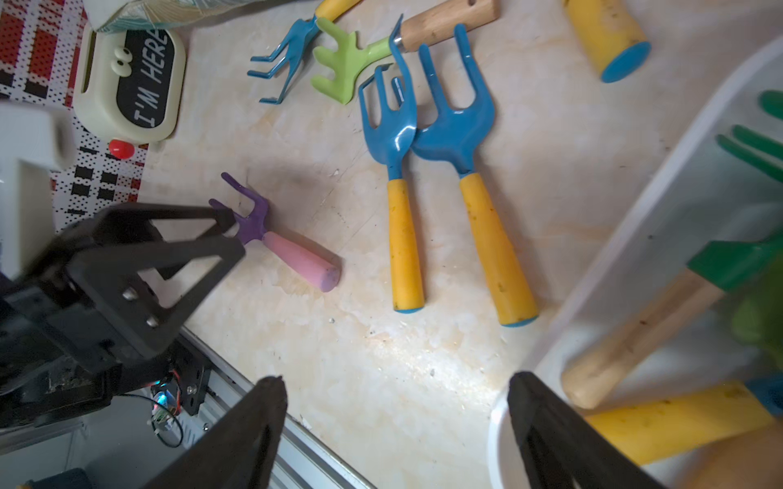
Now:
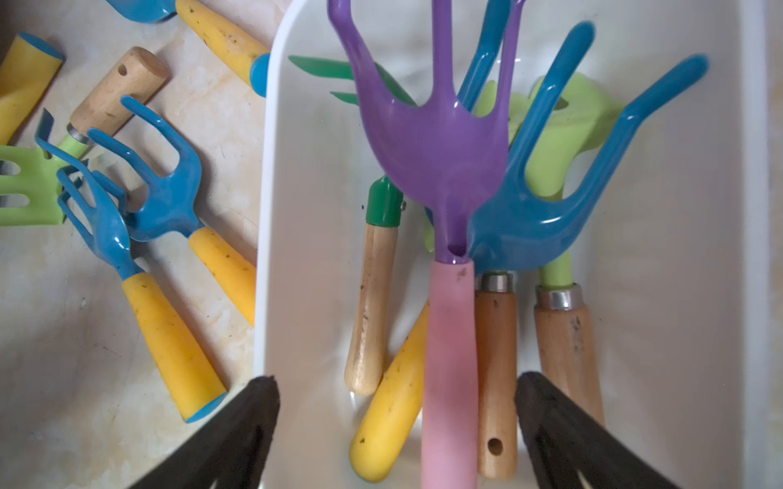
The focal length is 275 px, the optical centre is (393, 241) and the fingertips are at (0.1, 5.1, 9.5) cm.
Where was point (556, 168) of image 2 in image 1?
out of view
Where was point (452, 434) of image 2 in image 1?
out of view
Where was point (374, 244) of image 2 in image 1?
[696, 298]
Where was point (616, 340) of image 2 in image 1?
out of view
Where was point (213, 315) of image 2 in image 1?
[437, 241]
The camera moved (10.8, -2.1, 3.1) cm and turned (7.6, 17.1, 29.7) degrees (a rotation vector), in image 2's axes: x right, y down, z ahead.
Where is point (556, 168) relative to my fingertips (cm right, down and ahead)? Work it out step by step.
Match in image 1: out of view, so can't triangulate
Estimated depth ≈ 13.9 cm
Right of the camera ≈ 8.3 cm
Down from the camera ≈ -3.4 cm
Offset = (right, down, depth) - fingertips = (8.3, -3.4, 13.9) - (0.1, 5.1, 9.5) = (8.2, -8.5, 4.4) cm
If I closed now, would that point be between the fingertips? no
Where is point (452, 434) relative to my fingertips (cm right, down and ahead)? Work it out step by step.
Match in image 1: out of view, so can't triangulate
Estimated depth ≈ 10.9 cm
Right of the camera ≈ 2.4 cm
Down from the camera ≈ 7.2 cm
Offset = (right, down, depth) - fingertips = (2.4, 7.2, 10.9) - (0.1, 5.1, 9.5) = (2.3, 2.1, 1.4) cm
If I closed now, would that point be between the fingertips? no
